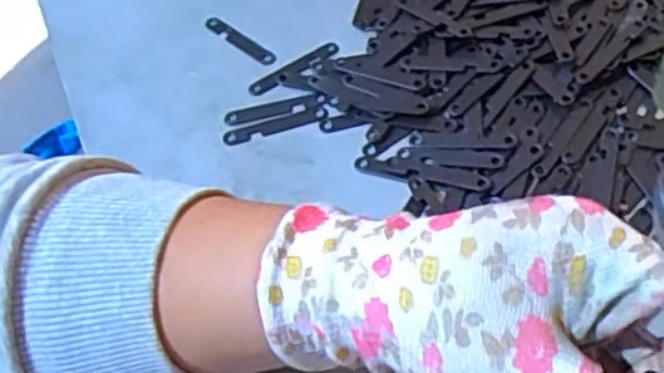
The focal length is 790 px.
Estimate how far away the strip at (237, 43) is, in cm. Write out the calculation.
Edges: (206, 19), (274, 63)
Actual span ~ 4.4 cm
Span in the image = sqrt((274 - 206)**2 + (63 - 19)**2) = 81 px
Depth = focal length * actual span / span in the image = 790 * 4.4 / 81 = 42.9 cm
